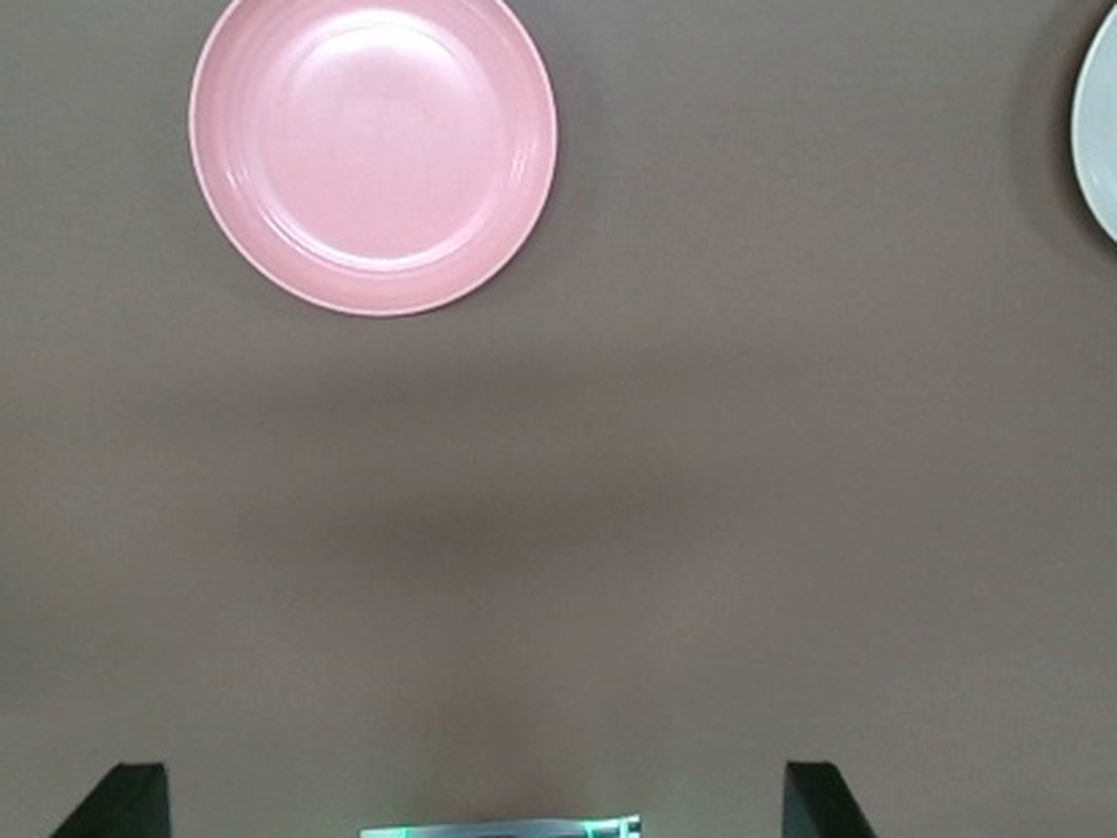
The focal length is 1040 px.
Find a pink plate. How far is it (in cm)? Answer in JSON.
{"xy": [371, 100], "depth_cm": 57.8}
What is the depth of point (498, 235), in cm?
58.9
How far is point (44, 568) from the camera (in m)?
0.65
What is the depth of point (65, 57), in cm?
56.6
